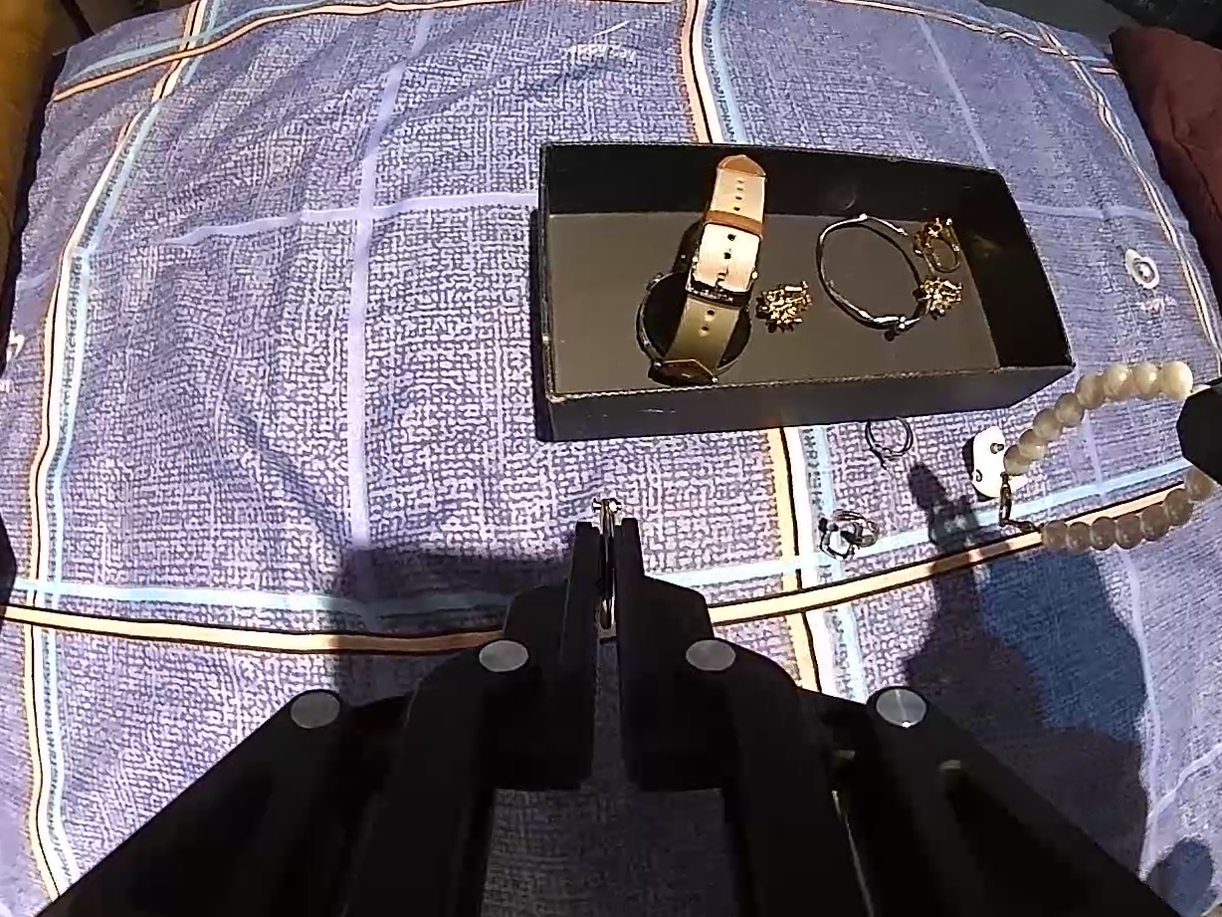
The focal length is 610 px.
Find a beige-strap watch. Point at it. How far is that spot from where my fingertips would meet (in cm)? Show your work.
Where the fingertips would meet: at (608, 538), depth ~ 13.1 cm
Beige-strap watch: at (722, 267), depth ~ 17.1 cm
Ahead = object depth - fingertip depth = 17.1 - 13.1 = 4.0 cm
Right of the fingertips ~ 3.3 cm
Down from the fingertips ~ -6.7 cm
Distance = sqrt(ahead**2 + right**2 + down**2) = sqrt(4.0**2 + 3.3**2 + (-6.7)**2) = 8.5 cm
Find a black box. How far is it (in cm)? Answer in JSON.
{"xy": [618, 209], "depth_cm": 23.8}
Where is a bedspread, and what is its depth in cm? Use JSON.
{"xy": [270, 465], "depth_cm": 18.2}
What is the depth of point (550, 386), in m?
0.168
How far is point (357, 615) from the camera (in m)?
0.171
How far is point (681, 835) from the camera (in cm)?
15.1
